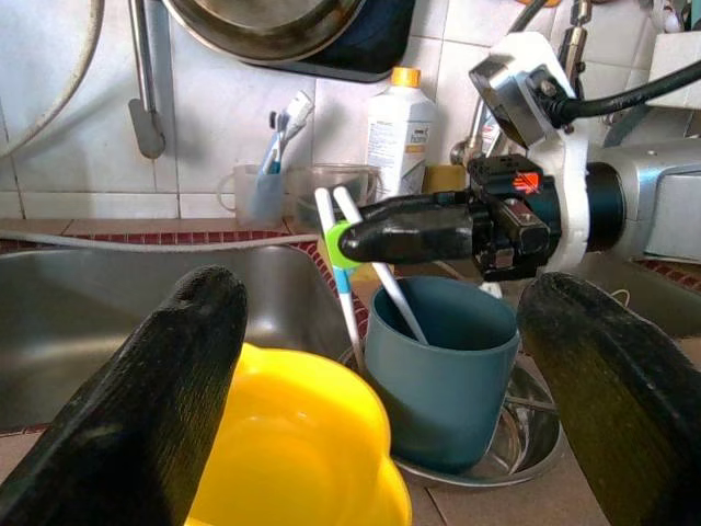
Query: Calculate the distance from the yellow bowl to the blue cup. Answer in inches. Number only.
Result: 3.6
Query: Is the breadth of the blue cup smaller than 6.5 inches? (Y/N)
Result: Y
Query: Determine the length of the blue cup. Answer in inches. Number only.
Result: 4.2
